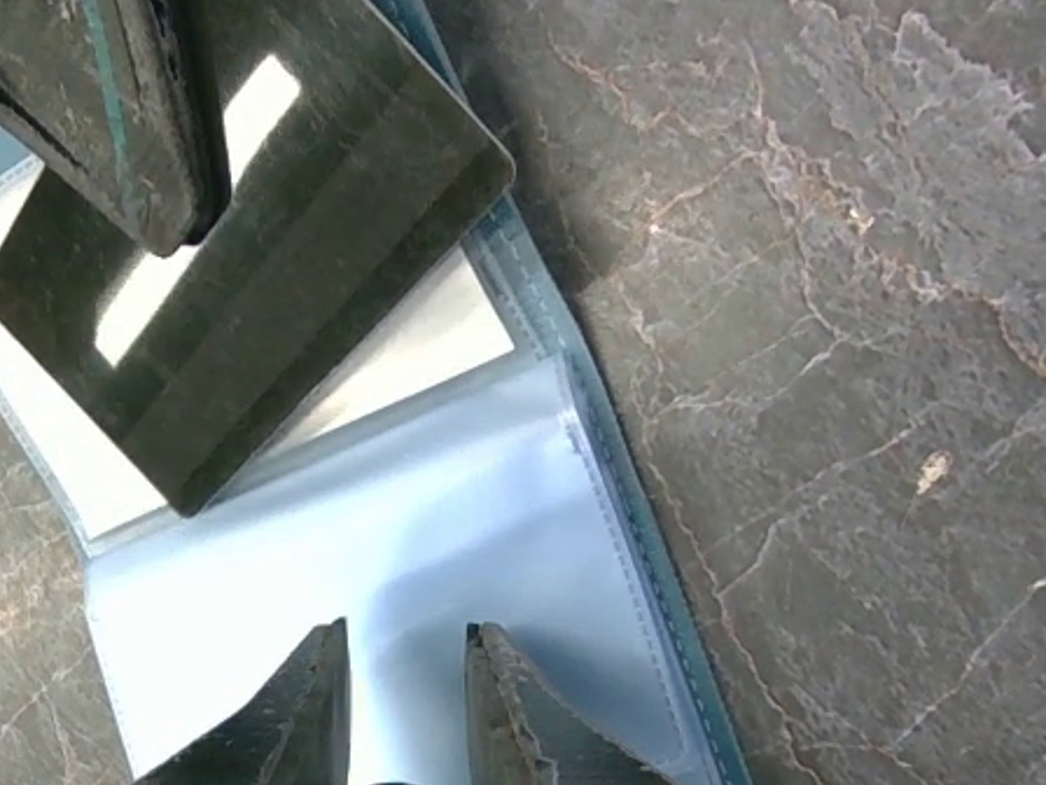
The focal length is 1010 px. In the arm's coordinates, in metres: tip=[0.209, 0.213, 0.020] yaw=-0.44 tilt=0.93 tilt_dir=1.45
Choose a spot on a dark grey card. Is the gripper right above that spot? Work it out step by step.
Dark grey card: pixel (253, 272)
Spot straight below the gripper: (427, 638)
Offset right in the picture ~ -0.022 m
Offset up in the picture ~ 0.055 m
Picture right, in the arm's axes = (cos(yaw), sin(yaw)) = (cos(-0.44), sin(-0.44)) = (0.905, -0.426)
Picture up, in the arm's axes = (-sin(yaw), cos(yaw)) = (0.426, 0.905)
Move = offset right * picture right + offset up * picture up = -0.022 * (0.905, -0.426) + 0.055 * (0.426, 0.905) = (0.004, 0.059) m
Target = tip + move = (0.209, 0.213) + (0.004, 0.059) = (0.213, 0.272) m
Length of the move = sqrt(0.004**2 + 0.059**2) = 0.059 m
Lined up (within 0.02 m)? 0.059 >= 0.02, so no
